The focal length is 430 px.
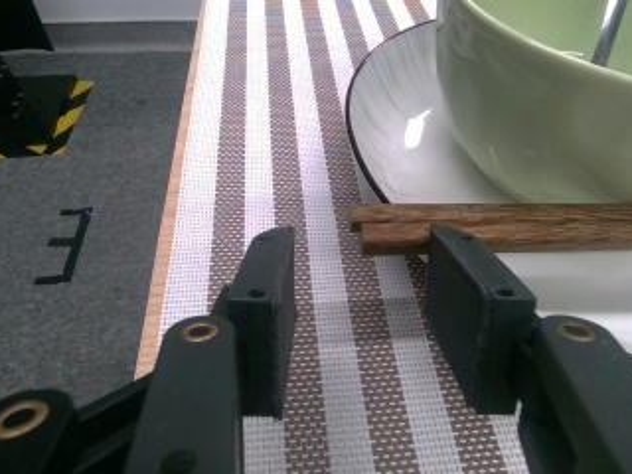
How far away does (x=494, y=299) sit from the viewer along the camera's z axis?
68 mm

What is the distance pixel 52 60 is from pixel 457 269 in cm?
165.0

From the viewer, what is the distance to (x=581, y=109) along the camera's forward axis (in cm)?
10.0

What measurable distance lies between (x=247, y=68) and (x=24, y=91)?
4.378ft

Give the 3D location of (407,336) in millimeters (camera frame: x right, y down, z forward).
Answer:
(29, 31, 133)

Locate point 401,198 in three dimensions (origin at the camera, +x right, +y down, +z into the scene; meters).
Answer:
(0.030, -0.014, 0.152)

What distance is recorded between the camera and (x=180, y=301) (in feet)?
0.46

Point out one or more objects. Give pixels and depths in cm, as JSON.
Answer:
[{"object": "green bowl", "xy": [581, 109], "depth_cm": 10.0}, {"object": "white plate", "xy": [413, 139], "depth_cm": 17.7}]

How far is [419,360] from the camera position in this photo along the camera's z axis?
129 mm

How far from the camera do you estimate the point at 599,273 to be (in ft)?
0.46

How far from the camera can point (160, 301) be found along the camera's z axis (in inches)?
5.50

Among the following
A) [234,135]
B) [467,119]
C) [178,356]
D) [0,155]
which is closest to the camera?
[178,356]

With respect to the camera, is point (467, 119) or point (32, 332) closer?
point (467, 119)

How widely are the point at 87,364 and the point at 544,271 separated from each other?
80.9cm

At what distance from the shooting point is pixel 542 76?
0.331ft

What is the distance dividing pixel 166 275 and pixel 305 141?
85mm

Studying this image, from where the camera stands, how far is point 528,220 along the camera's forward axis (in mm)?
100

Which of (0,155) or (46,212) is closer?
(46,212)
